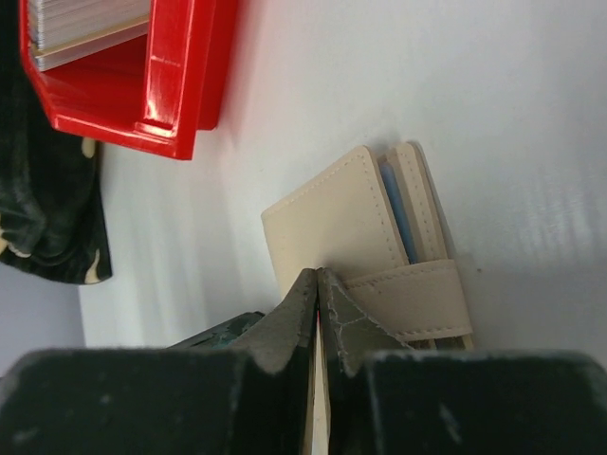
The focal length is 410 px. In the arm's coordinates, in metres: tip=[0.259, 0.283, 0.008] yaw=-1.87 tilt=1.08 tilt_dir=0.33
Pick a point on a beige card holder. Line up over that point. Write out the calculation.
Beige card holder: at (329, 227)
Spot straight below the gripper: (333, 272)
Offset right in the picture ~ 0.008 m
Offset up in the picture ~ 0.018 m
Picture right, in the arm's axes = (cos(yaw), sin(yaw)) = (cos(-1.87), sin(-1.87)) = (-0.295, -0.956)
Picture up, in the arm's axes = (-sin(yaw), cos(yaw)) = (0.956, -0.295)
Move = offset right * picture right + offset up * picture up = 0.008 * (-0.295, -0.956) + 0.018 * (0.956, -0.295) = (0.015, -0.013) m
New position = tip + move = (0.259, 0.283) + (0.015, -0.013) = (0.274, 0.270) m
Distance to move = sqrt(0.015**2 + (-0.013)**2) = 0.01985 m
Lined up already (within 0.02 m)? 0.01985 < 0.02, so yes
